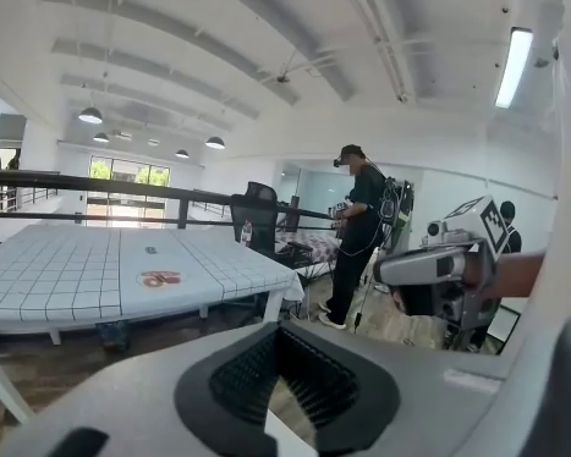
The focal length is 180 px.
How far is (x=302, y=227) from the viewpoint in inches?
95.72

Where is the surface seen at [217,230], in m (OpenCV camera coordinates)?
(-0.534, 0.012, 1.382)

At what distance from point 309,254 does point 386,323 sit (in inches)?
52.90

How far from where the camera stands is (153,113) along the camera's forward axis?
13.569ft

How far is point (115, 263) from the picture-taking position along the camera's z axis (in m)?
0.48

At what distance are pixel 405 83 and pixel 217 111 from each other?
4479mm

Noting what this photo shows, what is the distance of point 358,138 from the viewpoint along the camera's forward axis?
11.177 ft

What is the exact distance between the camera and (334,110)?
11.951 ft

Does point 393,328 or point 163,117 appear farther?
point 163,117

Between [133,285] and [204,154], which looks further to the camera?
[204,154]

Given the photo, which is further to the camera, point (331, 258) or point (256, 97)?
point (256, 97)

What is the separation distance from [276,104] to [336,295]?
450.0cm

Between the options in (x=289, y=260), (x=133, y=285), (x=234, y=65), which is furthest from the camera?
(x=234, y=65)

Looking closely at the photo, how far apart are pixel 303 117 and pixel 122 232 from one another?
14.451ft

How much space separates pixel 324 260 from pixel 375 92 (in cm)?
339.9

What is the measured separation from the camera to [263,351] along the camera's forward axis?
0.09 meters

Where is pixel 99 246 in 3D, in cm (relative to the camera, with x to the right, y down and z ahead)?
(-76.8, 6.8, 55.4)

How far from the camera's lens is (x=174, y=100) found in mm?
3839

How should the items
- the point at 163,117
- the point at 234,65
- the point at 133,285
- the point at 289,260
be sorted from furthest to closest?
the point at 163,117, the point at 234,65, the point at 289,260, the point at 133,285

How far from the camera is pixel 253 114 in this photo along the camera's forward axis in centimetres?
457.0

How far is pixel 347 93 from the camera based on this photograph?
10.511ft

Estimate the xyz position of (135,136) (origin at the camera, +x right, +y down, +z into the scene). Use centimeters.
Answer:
(-456.6, -291.9, 433.5)

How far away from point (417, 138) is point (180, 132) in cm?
630.8
